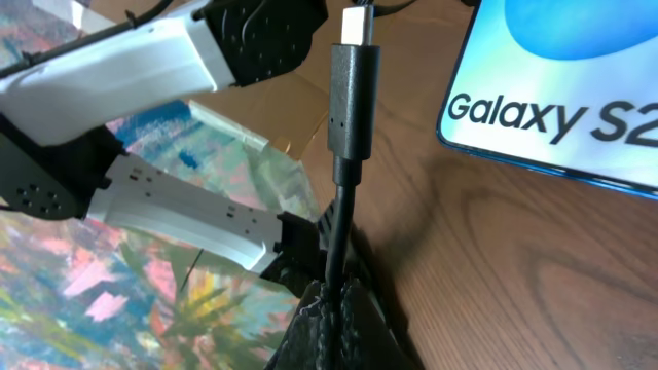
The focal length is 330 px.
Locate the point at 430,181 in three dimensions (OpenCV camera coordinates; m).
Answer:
(0.148, -0.002, 0.474)

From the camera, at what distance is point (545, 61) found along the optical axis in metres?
0.085

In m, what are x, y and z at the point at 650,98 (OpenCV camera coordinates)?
(0.066, -0.017, 0.067)

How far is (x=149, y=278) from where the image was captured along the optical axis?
3.562 feet

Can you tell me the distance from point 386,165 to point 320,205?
0.205 meters

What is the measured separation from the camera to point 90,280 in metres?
1.038

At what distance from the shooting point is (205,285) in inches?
45.33

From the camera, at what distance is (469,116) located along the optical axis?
10.3 cm

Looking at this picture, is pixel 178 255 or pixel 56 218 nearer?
pixel 56 218

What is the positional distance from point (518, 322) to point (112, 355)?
1387 millimetres

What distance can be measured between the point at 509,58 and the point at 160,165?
968 millimetres

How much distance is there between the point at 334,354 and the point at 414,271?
389 millimetres

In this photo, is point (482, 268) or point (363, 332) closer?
point (363, 332)

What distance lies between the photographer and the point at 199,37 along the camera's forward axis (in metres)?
0.214

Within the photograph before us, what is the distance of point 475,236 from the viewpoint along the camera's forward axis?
0.373m

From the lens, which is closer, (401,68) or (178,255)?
(401,68)

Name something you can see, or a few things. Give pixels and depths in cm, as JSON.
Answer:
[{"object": "charger", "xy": [351, 98], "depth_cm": 8.0}]

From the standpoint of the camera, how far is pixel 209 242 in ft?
1.164
